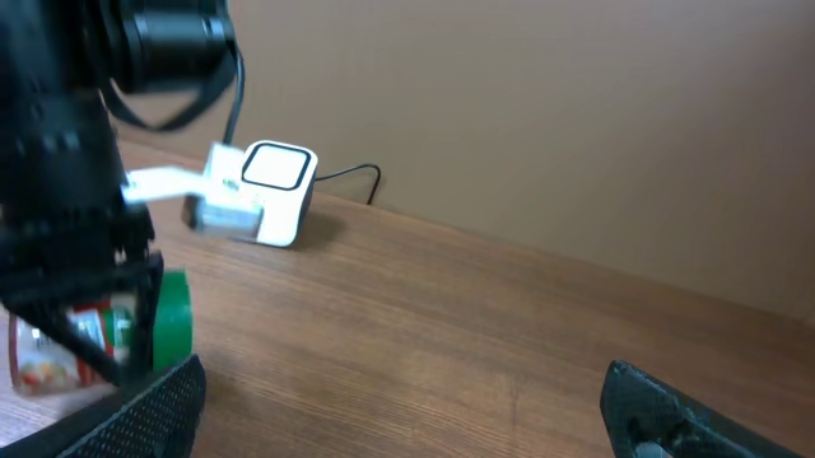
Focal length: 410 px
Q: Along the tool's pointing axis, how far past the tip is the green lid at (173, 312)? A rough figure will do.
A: 13cm
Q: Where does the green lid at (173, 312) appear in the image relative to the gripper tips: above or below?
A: Above
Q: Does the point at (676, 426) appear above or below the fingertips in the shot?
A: Below
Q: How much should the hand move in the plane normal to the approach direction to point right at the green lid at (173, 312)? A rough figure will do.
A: Left: 14cm; down: 8cm
